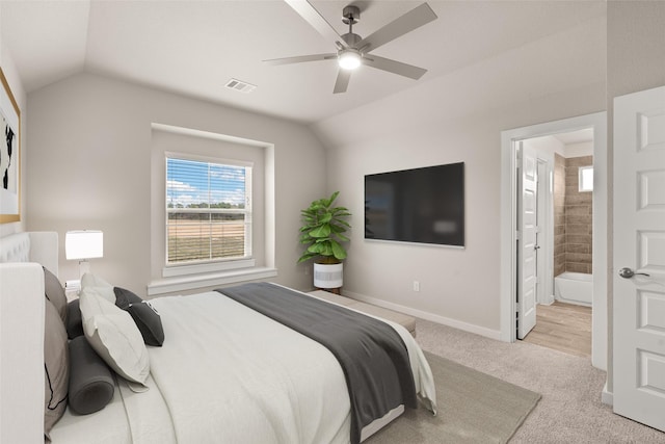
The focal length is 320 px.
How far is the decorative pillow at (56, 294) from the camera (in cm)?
183.6
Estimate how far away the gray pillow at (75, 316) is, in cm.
177.7
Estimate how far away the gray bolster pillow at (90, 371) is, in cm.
120.8
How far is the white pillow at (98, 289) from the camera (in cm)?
201.2
